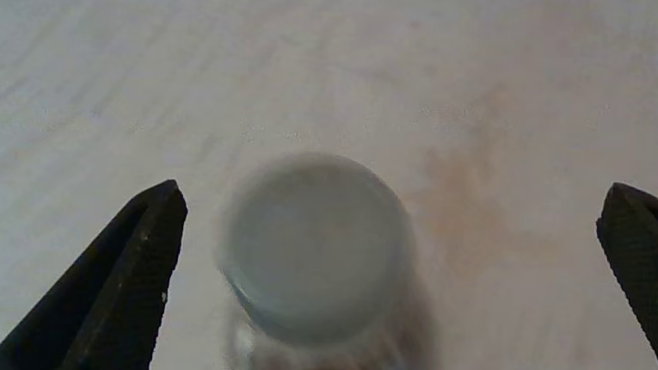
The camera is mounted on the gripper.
**Question:** What's the depth of the faint brown stain at 479,195 in this frame? Answer in a sentence.
**Answer:** Looking through the camera, the faint brown stain at 479,195 is about 34.2 cm away.

**Question:** The surface at 583,124 or the grey cap at 315,242: which one is nearer the camera? Answer in a sentence.
**Answer:** Measured from the camera, the closer of the surface at 583,124 and the grey cap at 315,242 is the grey cap at 315,242.

**Question:** How far is the faint brown stain at 479,195 to the surface at 463,46? Answer in a sentence.
**Answer:** The direct distance between the faint brown stain at 479,195 and the surface at 463,46 works out to 12.0 cm.

**Question:** Report the point-to-point distance between the surface at 21,173 and the grey cap at 315,242. Answer in a sentence.
**Answer:** A string stretched from the surface at 21,173 to the grey cap at 315,242 would measure 34.2 cm.

**Question:** The surface at 639,277 to the surface at 513,136, how far? Answer in a sentence.
**Answer:** Taking depth into account, the surface at 639,277 and the surface at 513,136 are 26.7 cm apart.

**Question:** The surface at 639,277 is further than the surface at 91,322 by how much? Answer in a sentence.
**Answer:** The offset in depth of the surface at 639,277 relative to the surface at 91,322 is 2.3 cm.

